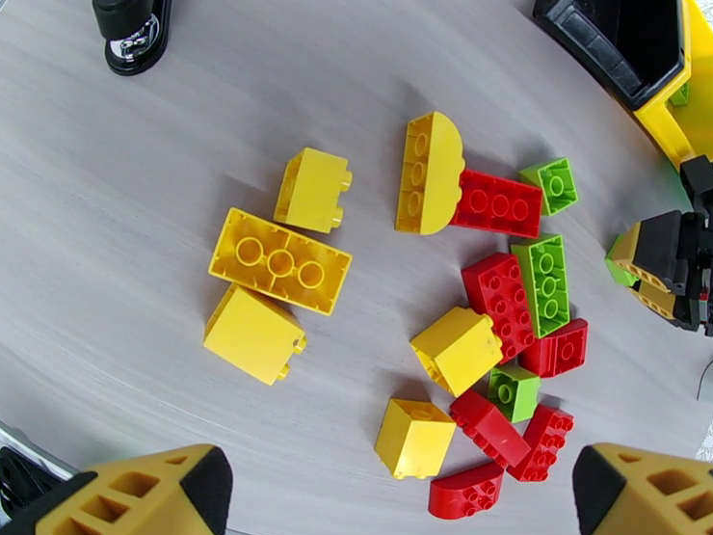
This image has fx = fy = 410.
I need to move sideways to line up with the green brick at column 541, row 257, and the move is 9.5 cm right.
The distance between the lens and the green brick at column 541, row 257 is 24.7 cm.
